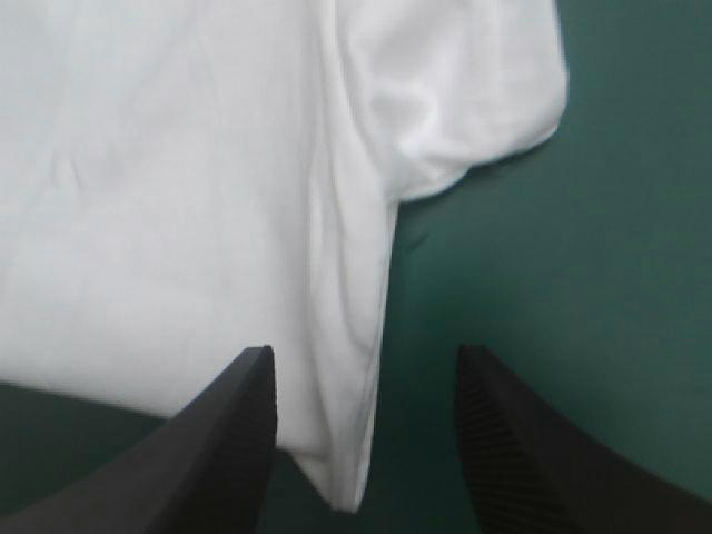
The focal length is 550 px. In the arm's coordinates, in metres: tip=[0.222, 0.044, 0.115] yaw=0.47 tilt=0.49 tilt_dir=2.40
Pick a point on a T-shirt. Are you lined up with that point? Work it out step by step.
T-shirt: pixel (211, 158)
Where the gripper would land: (381, 364)
Error right in the picture ≈ -0.055 m
Error up in the picture ≈ 0.060 m
Picture right, in the arm's axes = (cos(yaw), sin(yaw)) = (cos(0.47), sin(0.47)) = (0.892, 0.453)
Picture up, in the arm's axes = (-sin(yaw), cos(yaw)) = (-0.453, 0.892)
Move = error right × picture right + error up × picture up = -0.055 × (0.892, 0.453) + 0.060 × (-0.453, 0.892) = (-0.076, 0.029) m
Target = tip + move = (0.222, 0.044) + (-0.076, 0.029) = (0.146, 0.073) m
Distance to move = √((-0.076)² + 0.029²) = 0.081 m
Lined up (within 0.02 m)? 0.081 ≥ 0.02, so no
